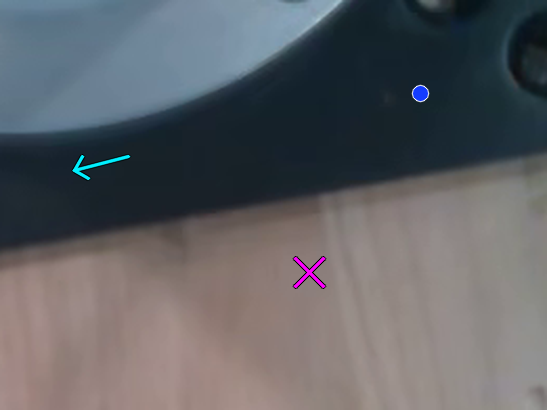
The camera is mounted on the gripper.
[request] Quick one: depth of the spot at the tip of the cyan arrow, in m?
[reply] 0.16 meters.
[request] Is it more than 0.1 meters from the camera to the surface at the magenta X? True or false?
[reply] True.
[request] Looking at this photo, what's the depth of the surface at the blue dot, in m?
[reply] 0.18 meters.
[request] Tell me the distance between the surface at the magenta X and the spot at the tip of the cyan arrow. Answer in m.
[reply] 0.04 meters.
